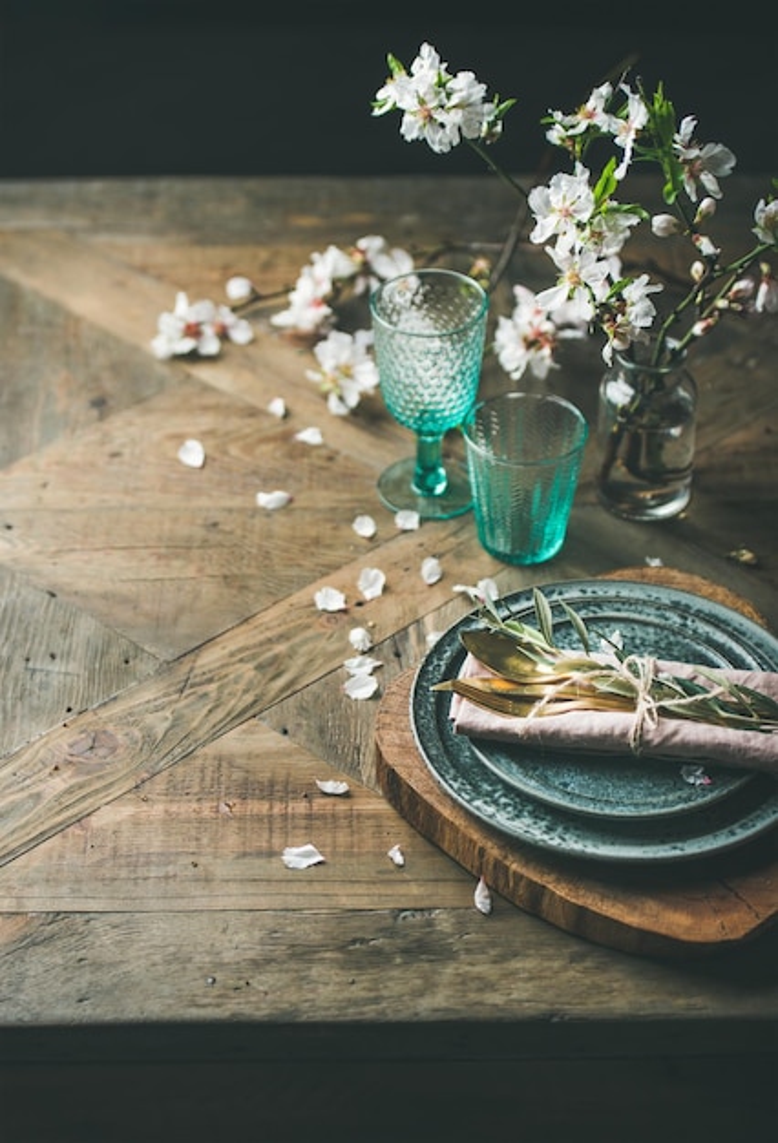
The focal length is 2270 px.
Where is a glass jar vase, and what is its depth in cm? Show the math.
Location: (645, 437)
Endpoints: (645, 519), (647, 347)
Apparent size = sqrt((647 - 645)^2 + (519 - 347)^2) = 172 px
Physical size ≈ 12.1 cm
Depth = focal length * physical size / apparent size = 2270 * 12.1 / 172 = 159.7 cm
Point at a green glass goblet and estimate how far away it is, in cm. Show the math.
Location: (428, 380)
Endpoints: (426, 517), (430, 269)
Apparent size = sqrt((430 - 426)^2 + (517 - 269)^2) = 248 px
Physical size ≈ 17.7 cm
Depth = focal length * physical size / apparent size = 2270 * 17.7 / 248 = 162.0 cm
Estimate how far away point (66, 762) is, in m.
1.445
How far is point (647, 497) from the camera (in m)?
1.615
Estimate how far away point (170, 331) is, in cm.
177.3
